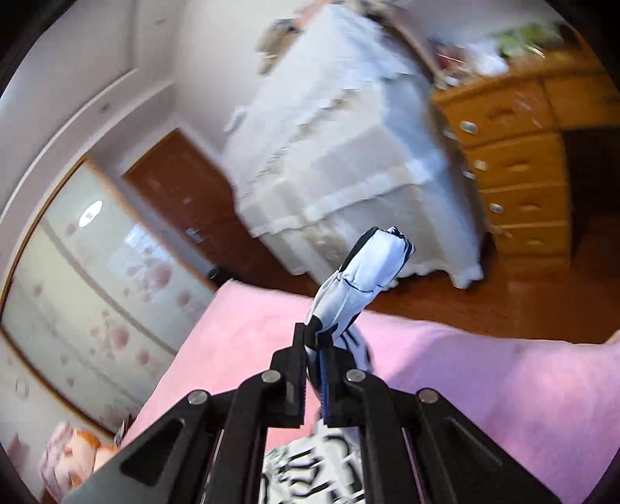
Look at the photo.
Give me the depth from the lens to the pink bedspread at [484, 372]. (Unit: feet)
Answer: It's 0.7 feet away.
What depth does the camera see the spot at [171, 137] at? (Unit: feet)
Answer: About 7.5 feet.
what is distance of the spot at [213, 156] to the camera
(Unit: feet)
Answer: Maybe 8.3 feet.
